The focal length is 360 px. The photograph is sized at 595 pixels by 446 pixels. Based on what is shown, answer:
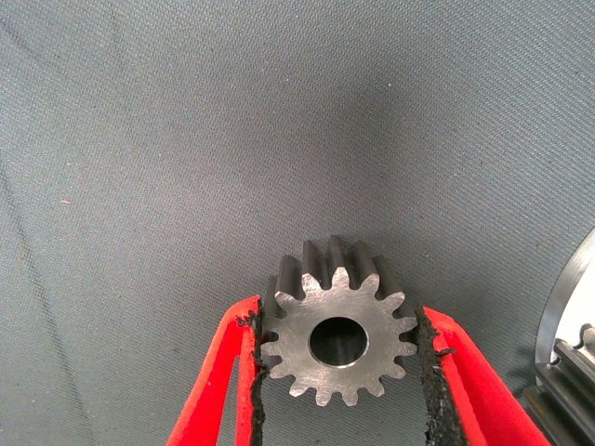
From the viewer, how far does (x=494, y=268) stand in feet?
0.387

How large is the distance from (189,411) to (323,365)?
3.8 centimetres

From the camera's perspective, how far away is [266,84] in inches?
3.97

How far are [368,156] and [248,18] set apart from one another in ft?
0.164

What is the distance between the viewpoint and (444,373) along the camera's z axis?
7.5 cm

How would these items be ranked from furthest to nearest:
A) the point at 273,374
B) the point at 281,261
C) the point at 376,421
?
the point at 376,421, the point at 281,261, the point at 273,374

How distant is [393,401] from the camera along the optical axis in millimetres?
134

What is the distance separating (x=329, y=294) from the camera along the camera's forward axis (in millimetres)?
85

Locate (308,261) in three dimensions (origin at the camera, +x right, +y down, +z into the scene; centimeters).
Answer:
(0.1, 0.9, 9.6)

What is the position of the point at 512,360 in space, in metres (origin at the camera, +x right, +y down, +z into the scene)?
(0.075, 0.047, 0.129)

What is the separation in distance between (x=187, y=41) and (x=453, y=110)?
0.077 metres

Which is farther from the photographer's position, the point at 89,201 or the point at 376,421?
the point at 376,421

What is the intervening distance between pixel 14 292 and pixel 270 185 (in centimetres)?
9.3

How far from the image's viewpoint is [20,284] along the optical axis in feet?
0.388

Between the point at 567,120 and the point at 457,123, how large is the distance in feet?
0.106

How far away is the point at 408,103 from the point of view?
0.338 feet

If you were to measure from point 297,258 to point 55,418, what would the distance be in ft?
0.366

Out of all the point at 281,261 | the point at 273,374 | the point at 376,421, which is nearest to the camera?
the point at 273,374

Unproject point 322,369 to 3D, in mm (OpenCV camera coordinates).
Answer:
(5, 36, 91)

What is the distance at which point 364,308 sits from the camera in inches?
3.41

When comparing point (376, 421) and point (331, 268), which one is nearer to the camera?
point (331, 268)

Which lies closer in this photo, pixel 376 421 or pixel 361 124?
pixel 361 124

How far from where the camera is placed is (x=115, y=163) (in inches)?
4.20
